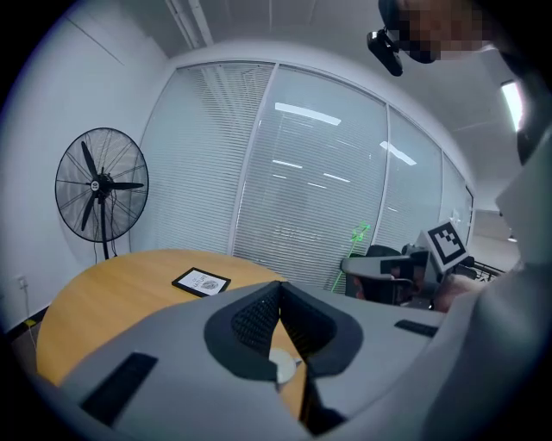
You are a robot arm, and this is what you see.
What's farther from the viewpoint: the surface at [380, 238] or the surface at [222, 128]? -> The surface at [380, 238]
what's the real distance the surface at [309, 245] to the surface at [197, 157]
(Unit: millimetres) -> 1051 mm
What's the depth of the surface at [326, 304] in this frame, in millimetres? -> 66 mm
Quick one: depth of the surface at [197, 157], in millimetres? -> 814 mm
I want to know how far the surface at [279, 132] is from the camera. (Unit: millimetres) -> 822 mm
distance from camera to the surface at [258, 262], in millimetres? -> 932 mm
